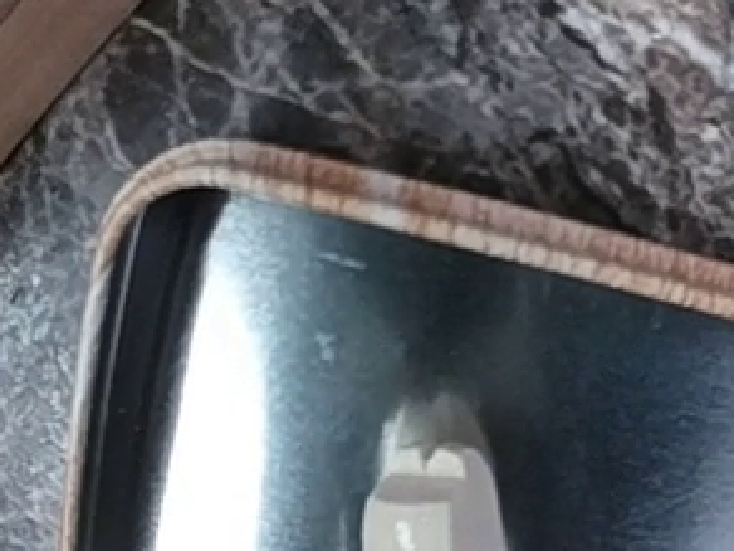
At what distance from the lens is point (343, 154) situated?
0.087 metres

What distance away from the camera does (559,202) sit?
0.281ft

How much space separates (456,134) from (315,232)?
0.017 m

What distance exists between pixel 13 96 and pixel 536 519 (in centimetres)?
7.0

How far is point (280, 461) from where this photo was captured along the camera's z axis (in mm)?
92

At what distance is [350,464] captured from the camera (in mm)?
91

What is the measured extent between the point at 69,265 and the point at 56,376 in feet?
0.043

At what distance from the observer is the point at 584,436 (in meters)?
0.089

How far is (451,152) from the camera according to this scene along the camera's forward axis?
3.40 inches

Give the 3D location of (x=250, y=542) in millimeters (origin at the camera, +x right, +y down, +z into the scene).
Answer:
(-13, 30, 94)

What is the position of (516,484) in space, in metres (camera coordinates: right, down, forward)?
(0.016, 0.023, 0.090)

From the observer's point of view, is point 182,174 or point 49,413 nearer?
point 182,174

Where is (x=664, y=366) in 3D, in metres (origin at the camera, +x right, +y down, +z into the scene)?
(0.031, 0.010, 0.087)

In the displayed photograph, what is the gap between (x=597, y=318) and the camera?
0.087m

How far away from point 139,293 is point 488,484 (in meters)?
0.039

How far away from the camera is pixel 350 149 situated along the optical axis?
0.087 meters

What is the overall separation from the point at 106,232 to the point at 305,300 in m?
0.022

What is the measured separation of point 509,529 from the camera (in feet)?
0.299
